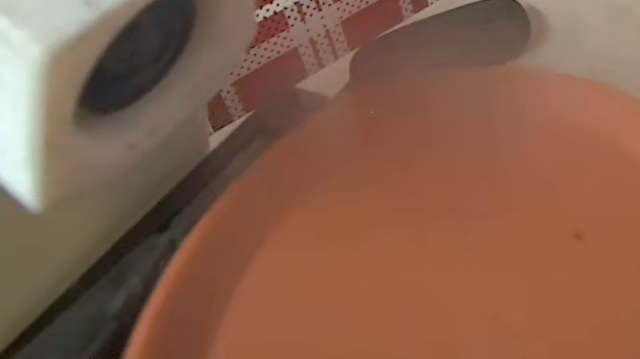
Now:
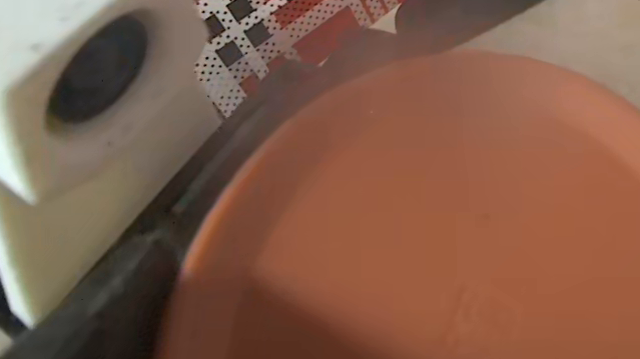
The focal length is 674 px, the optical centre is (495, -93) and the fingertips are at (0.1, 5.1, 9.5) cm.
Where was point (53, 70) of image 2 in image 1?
[103, 36]
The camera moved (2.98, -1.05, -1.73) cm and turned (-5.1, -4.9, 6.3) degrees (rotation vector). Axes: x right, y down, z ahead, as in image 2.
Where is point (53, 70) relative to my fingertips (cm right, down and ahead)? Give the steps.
In image 1: (103, 36)
Lens distortion: small
Corrected for the turn = (103, 36) rotated by (5.1, 4.9, -6.3) degrees = (194, 7)
Parallax in x = 194 - 53 = 141 px
Pixels from centre = 194 - 495 = -301 px
Depth = (focal length * move right - pixels from centre * move ahead) / parallax = (674 * 2.98 - (-301) * (-1.73)) / 141 = (2008.52 - 520.73) / 141 = 1487.79 / 141 = 10.6 cm
Right of the camera ≈ -7.0 cm
Down from the camera ≈ 2.4 cm
Offset = (right, down, depth) - fingertips = (-7.0, 2.4, 10.6) - (0.1, 5.1, 9.5) = (-7.1, -2.7, 1.1) cm
Between the fingers? no
